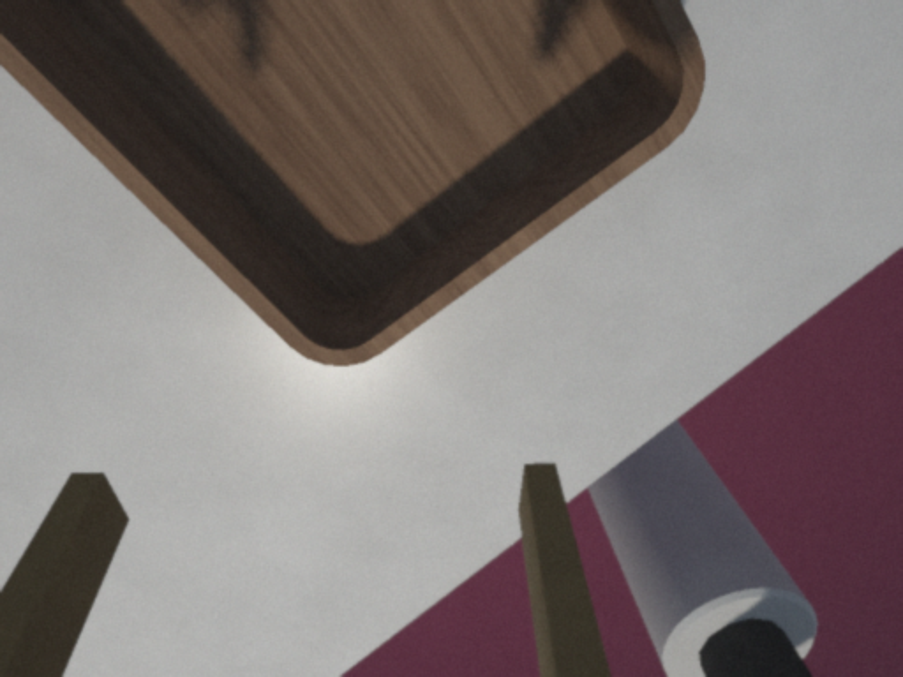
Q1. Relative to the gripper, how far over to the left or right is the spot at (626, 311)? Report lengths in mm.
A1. 107 mm right

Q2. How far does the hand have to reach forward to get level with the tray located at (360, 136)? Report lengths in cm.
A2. approx. 14.4 cm

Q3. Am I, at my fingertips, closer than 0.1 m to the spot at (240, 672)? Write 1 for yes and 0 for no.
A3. 0

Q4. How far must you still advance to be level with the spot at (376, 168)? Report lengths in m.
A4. approx. 0.142 m

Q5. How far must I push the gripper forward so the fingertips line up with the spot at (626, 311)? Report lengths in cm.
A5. approx. 13.6 cm

